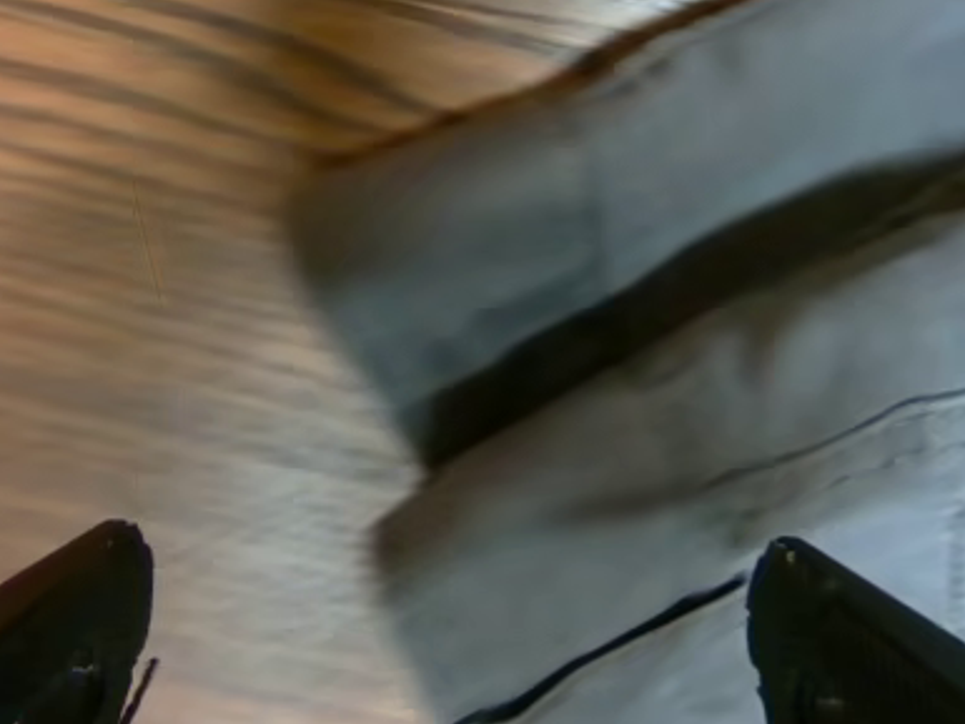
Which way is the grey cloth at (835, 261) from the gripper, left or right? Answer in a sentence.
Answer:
The lateral correction needed for the grey cloth at (835, 261) is to the right.
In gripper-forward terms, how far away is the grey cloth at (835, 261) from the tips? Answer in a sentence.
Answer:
To be level with the grey cloth at (835, 261), the gripper must still advance 49mm.
